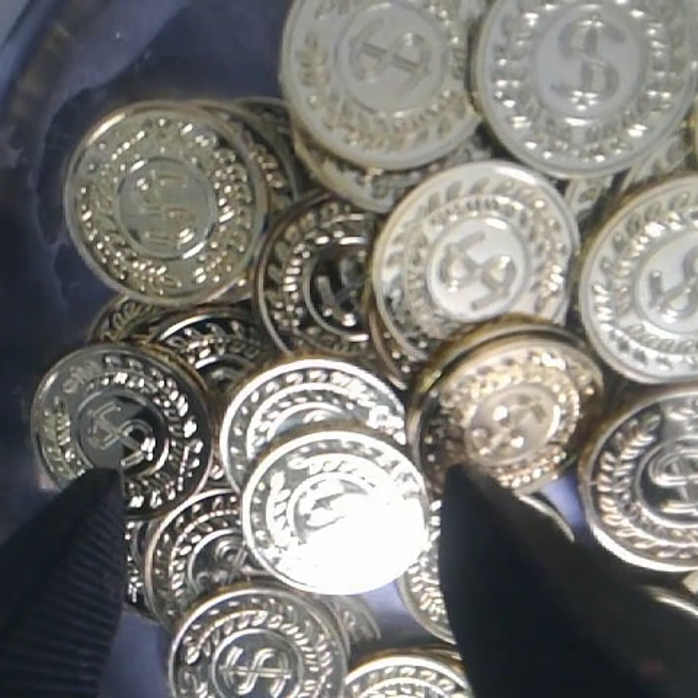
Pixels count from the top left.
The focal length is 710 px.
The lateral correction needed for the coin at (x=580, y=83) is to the right.
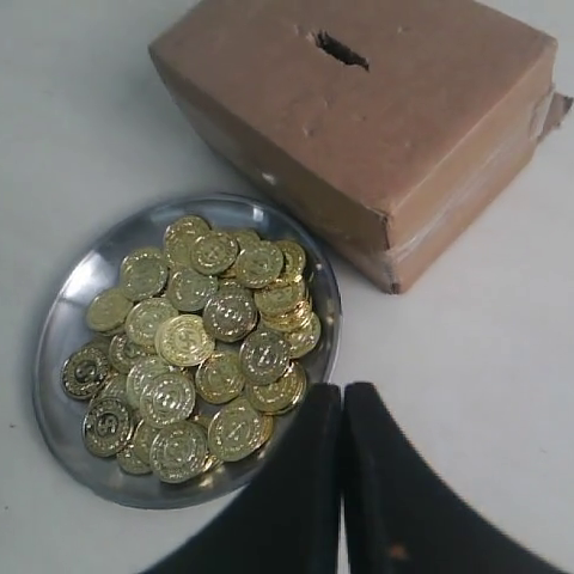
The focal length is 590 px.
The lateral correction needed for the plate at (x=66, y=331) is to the left.
